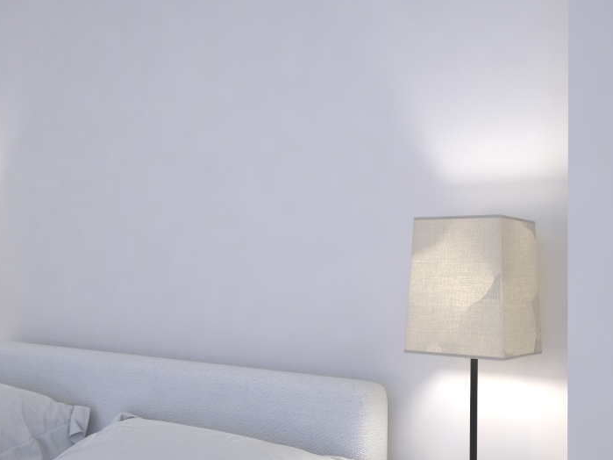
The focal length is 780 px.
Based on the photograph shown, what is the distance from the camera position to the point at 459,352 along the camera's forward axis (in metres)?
1.49

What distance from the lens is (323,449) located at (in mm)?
1787

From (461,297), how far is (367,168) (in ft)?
1.85

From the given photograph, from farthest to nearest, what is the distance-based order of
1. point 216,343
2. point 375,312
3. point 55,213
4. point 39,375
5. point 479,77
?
point 55,213, point 39,375, point 216,343, point 375,312, point 479,77

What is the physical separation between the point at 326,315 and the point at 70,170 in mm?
1173

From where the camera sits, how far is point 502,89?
5.80 ft

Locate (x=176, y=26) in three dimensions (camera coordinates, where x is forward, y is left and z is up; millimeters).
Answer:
(2410, 402, 629)

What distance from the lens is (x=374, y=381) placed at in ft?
6.28

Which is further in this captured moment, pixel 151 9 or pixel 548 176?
pixel 151 9

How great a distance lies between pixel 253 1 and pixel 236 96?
27 centimetres

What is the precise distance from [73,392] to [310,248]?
2.88 ft

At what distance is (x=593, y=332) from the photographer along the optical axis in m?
1.32

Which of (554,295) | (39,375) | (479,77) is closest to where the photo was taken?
(554,295)

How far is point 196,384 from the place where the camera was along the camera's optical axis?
80.2 inches

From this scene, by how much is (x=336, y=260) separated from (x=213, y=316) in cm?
45

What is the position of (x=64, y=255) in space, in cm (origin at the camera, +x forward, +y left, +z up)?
(267, 83, -9)

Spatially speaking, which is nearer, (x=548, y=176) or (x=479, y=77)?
(x=548, y=176)

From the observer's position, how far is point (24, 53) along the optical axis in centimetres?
288

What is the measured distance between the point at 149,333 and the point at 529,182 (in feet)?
4.15

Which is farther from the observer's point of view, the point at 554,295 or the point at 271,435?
the point at 271,435

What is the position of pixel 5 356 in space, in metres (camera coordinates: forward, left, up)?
(2.55, 0.99, -0.42)

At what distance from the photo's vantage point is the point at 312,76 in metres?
2.09

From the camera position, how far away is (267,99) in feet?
7.13
